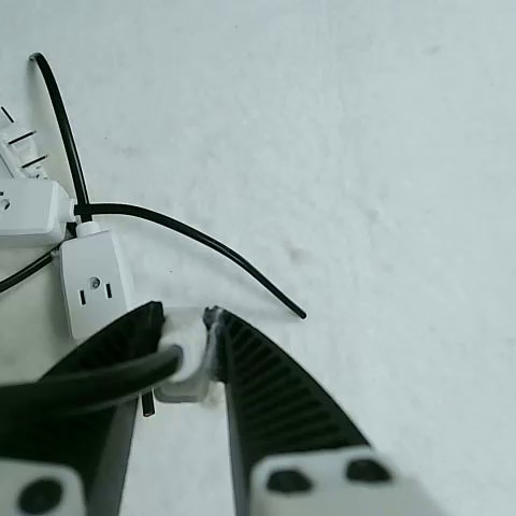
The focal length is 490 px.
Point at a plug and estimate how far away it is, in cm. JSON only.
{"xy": [96, 276], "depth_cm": 21.8}
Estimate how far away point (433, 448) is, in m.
0.211
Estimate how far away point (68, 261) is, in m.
0.223
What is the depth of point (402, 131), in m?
0.270
